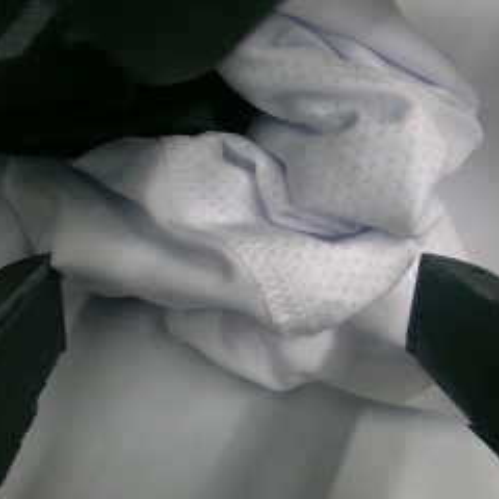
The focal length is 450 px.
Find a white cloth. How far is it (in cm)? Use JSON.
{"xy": [260, 231], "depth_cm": 8.3}
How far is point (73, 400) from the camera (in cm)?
10.2
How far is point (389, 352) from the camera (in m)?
0.101
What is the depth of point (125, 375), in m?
0.106
